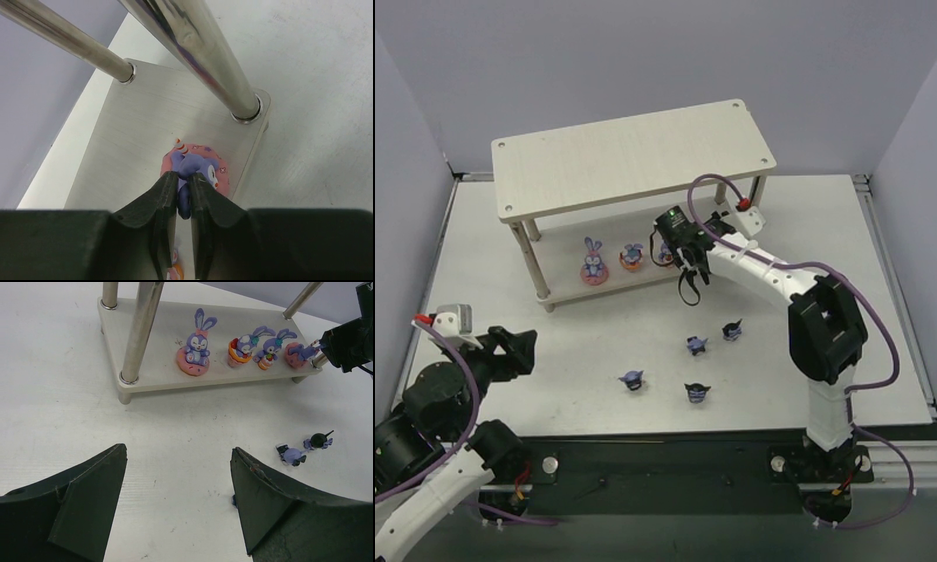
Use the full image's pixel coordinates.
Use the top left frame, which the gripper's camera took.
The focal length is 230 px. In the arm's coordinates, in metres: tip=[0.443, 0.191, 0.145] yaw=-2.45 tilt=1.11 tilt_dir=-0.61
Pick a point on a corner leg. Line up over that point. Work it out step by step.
Corner leg: pixel (233, 87)
Where the gripper would land: (182, 168)
Error right in the image ≈ 0.034 m
Error up in the image ≈ 0.052 m
Image right, in the arm's axes = (cos(yaw), sin(yaw)) = (cos(-2.45), sin(-2.45)) = (-0.770, -0.638)
Image up, in the arm's axes = (-sin(yaw), cos(yaw)) = (0.638, -0.770)
Move = error right * image right + error up * image up = 0.034 * (-0.770, -0.638) + 0.052 * (0.638, -0.770) = (0.007, -0.062) m
Target = tip + move = (0.443, 0.191) + (0.007, -0.062) = (0.450, 0.129) m
Length of the move = sqrt(0.007^2 + (-0.062)^2) = 0.062 m
Lined up before moving (within 0.02 m)? 0.062 >= 0.02, so no
